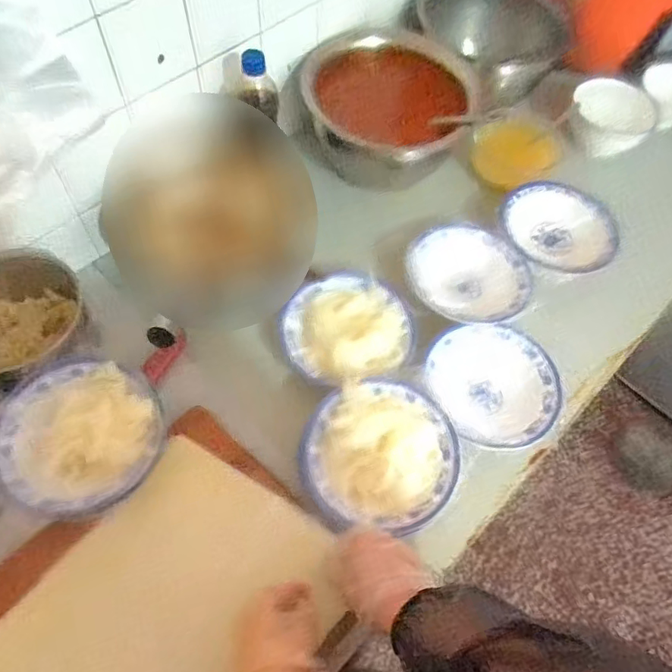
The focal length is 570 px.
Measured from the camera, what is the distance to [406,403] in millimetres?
654

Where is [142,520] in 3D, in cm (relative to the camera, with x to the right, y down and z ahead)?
(-20.3, 19.4, 59.5)

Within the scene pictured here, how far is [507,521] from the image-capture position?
1.376m

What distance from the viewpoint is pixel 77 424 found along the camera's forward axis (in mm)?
598

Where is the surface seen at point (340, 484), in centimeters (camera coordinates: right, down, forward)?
(0.5, 16.1, 61.5)

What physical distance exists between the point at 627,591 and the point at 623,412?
450mm

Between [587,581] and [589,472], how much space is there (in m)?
0.265

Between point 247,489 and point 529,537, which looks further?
point 529,537

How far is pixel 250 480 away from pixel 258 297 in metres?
0.245

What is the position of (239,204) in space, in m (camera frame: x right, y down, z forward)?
(-0.127, -0.172, 0.741)

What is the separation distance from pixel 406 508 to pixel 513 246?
1.324 feet

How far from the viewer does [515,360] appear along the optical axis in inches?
28.53

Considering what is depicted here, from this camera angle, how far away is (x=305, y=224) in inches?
29.23

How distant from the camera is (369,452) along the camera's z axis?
0.624 m

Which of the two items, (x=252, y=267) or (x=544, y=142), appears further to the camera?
(x=544, y=142)

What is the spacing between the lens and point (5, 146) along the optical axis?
21.23 inches

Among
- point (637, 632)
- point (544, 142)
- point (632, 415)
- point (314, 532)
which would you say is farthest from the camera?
point (632, 415)

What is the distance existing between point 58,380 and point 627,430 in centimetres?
140.8

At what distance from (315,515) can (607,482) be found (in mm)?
1120

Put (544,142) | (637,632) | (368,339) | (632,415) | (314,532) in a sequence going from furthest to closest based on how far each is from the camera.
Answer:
(632,415)
(637,632)
(544,142)
(368,339)
(314,532)

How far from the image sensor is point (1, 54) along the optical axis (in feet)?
1.692

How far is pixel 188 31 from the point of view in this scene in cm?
68.7

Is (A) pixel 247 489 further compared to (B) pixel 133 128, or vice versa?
(B) pixel 133 128
